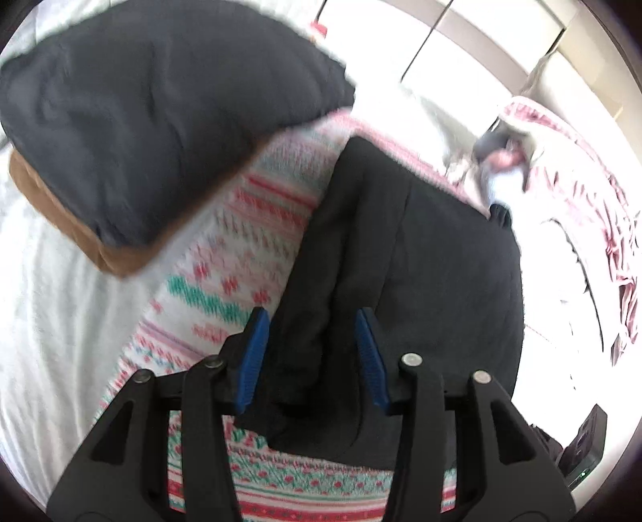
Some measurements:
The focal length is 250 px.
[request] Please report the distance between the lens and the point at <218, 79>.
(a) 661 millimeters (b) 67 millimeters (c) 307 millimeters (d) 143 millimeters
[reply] (d) 143 millimeters
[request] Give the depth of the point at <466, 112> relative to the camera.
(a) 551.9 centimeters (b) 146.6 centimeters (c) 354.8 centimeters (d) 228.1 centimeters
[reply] (b) 146.6 centimeters
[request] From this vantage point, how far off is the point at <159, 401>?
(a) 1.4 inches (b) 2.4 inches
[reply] (b) 2.4 inches
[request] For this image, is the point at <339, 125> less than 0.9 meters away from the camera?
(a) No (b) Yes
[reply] (b) Yes
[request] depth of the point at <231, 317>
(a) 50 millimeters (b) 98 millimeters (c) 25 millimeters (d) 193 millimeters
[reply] (d) 193 millimeters
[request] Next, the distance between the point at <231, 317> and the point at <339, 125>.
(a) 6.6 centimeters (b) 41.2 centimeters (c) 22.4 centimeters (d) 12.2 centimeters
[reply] (b) 41.2 centimeters
